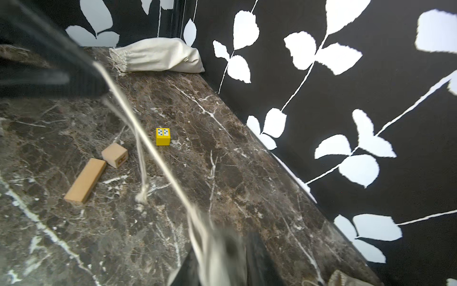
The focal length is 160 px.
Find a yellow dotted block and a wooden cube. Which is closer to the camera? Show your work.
Yellow dotted block: pixel (163, 135), depth ≈ 36.6 cm
Wooden cube: pixel (115, 154), depth ≈ 30.2 cm
Compare the depths: 30.2 < 36.6
Answer: wooden cube
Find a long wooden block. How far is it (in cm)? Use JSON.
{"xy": [85, 180], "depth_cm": 27.4}
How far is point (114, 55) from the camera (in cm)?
48.2
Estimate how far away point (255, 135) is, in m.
0.551
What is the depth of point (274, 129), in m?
0.519
